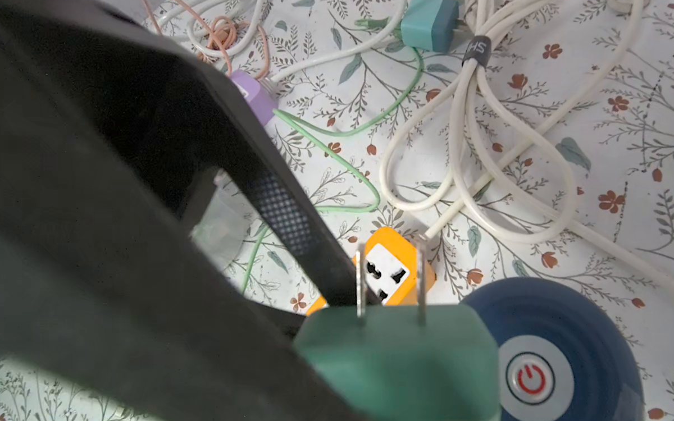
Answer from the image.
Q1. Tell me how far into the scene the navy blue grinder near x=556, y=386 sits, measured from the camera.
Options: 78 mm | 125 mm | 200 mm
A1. 125 mm

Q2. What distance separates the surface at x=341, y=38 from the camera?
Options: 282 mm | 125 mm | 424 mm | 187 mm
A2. 424 mm

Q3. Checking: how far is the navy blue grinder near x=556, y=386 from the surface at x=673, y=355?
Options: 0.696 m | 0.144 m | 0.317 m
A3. 0.144 m

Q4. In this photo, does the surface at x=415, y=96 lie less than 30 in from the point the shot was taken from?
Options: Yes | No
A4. Yes

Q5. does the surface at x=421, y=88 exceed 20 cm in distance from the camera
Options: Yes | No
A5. Yes

